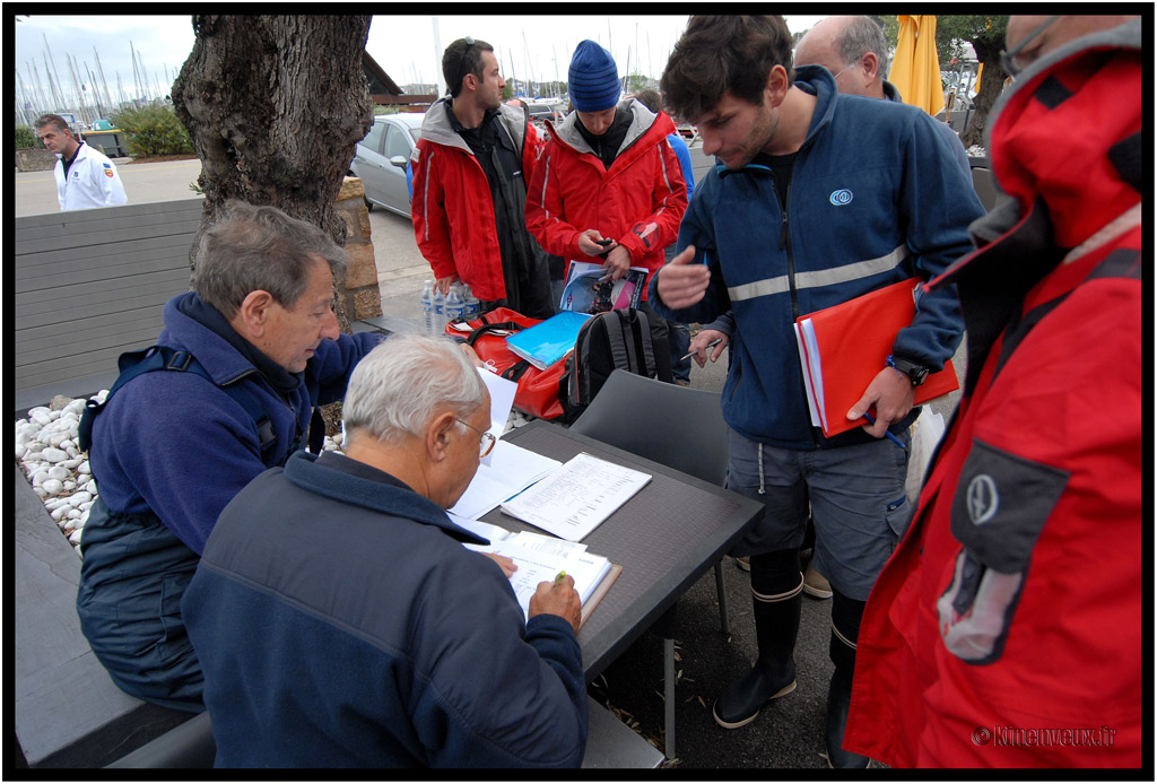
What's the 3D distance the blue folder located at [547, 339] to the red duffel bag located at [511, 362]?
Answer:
~16.3 cm
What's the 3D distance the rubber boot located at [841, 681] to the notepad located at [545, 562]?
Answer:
~70.1 cm
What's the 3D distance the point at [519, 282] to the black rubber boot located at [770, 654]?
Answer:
~185.9 cm
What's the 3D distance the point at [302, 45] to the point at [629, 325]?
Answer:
~122.1 cm
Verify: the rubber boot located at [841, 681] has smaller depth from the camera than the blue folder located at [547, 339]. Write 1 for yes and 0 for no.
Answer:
1
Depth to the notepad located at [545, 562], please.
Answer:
130.2 cm from the camera.
